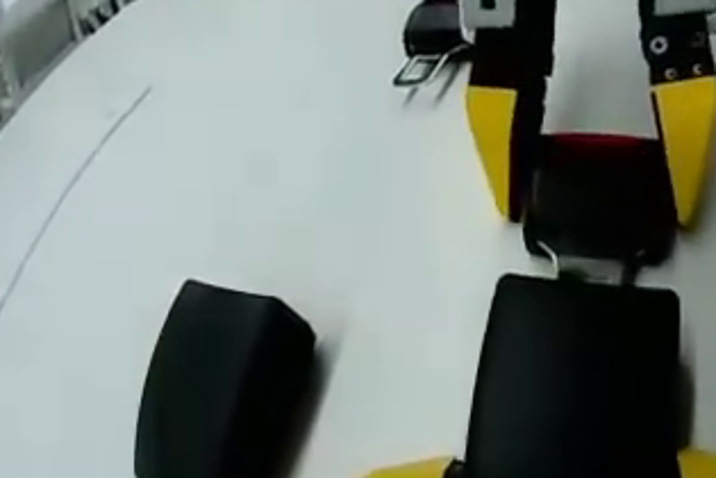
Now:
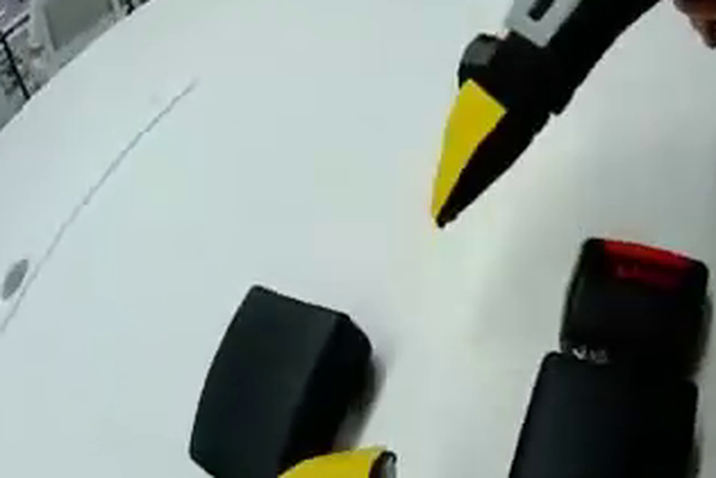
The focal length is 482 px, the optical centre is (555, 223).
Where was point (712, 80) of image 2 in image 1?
hidden
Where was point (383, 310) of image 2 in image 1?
[327, 293]
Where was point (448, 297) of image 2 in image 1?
[396, 271]
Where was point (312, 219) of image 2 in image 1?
[256, 208]
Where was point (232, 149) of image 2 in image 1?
[181, 149]
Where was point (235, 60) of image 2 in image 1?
[185, 64]
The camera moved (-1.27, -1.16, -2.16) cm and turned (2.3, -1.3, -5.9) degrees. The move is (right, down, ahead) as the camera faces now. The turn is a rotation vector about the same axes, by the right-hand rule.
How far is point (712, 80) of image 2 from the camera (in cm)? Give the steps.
Same point in image 1: hidden, so can't triangulate
Depth ≈ 30.7 cm
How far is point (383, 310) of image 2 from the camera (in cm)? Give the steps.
Same point in image 1: (327, 293)
Lens distortion: too large to triangulate
Depth ≈ 18.4 cm
